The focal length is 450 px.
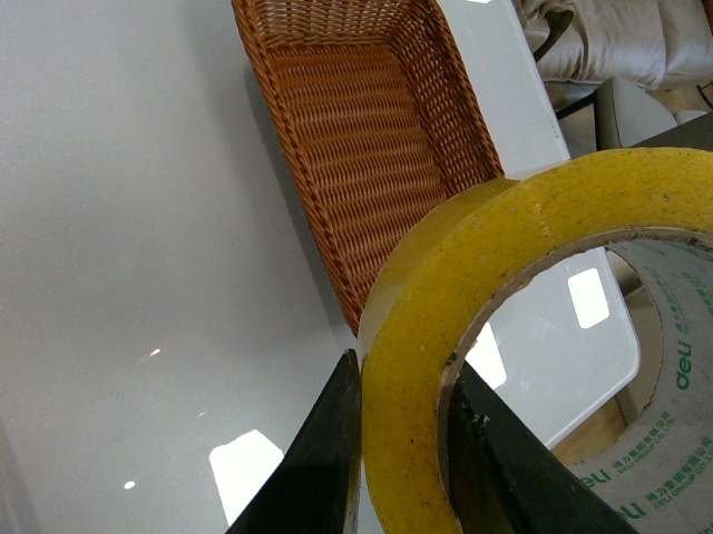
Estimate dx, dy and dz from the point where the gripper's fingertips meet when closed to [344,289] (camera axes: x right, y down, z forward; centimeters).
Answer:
(-1.7, -0.8, 24.6)

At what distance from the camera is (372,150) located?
462 mm

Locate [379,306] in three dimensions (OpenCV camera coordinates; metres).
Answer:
(0.005, 0.007, 0.096)

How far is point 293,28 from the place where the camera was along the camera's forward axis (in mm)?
427

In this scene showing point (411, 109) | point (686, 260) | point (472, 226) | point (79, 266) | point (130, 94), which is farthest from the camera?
point (411, 109)

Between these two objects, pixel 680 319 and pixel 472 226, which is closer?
pixel 472 226

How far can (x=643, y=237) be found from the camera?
0.279ft

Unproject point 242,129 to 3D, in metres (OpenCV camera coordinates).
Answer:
(-0.104, -0.131, 0.405)

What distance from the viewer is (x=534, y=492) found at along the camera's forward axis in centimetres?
6.1

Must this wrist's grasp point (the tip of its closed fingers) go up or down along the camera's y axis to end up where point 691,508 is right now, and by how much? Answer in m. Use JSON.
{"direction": "down", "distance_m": 0.039}

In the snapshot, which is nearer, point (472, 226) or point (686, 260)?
point (472, 226)

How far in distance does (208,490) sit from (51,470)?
102 millimetres

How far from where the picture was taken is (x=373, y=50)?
500 mm

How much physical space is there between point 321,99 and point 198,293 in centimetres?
22.9

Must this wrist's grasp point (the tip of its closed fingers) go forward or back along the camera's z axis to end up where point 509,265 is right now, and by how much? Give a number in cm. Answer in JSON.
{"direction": "back", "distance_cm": 1.9}

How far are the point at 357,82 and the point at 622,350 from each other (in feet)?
1.687

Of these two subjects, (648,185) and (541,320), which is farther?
(541,320)

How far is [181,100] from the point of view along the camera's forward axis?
385mm

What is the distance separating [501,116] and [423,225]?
574 millimetres

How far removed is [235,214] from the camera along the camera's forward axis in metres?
0.384

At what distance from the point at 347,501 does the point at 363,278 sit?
0.351 m

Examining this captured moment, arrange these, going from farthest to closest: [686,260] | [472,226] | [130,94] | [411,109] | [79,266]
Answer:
[411,109] > [130,94] > [79,266] > [686,260] > [472,226]

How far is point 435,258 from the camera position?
83 millimetres

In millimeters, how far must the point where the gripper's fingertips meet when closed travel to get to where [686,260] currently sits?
75

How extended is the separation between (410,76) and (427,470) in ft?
1.641

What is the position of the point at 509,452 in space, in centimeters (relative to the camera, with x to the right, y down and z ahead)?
(2.4, 2.8, 6.8)

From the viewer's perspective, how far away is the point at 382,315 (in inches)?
3.45
